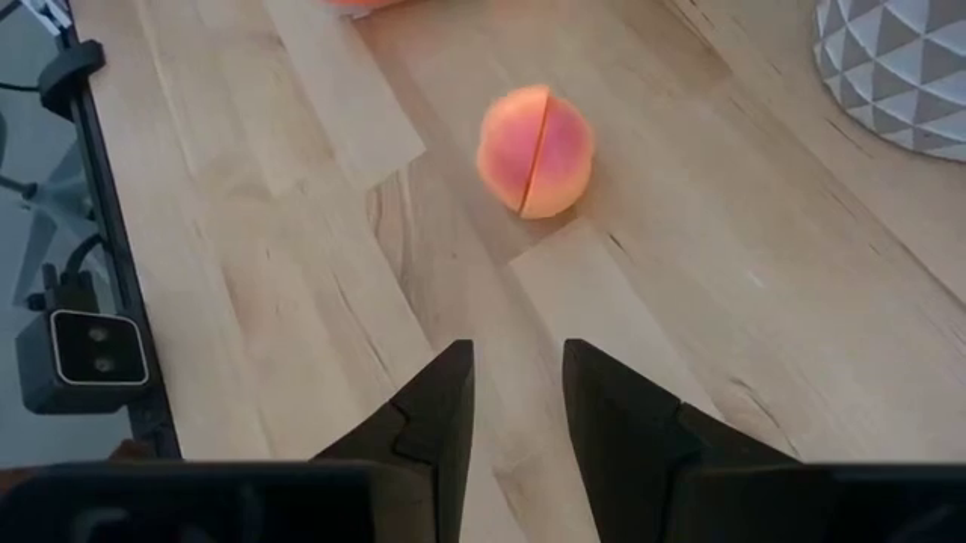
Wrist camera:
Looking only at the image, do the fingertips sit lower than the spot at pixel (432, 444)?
No.
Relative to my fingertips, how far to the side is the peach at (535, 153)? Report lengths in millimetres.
Should be 10 mm right.
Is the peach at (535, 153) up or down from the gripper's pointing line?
Shift up.
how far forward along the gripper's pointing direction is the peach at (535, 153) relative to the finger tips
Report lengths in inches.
4.0 in ahead.
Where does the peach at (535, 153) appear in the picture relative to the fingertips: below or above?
In the picture, the peach at (535, 153) is above the fingertips.
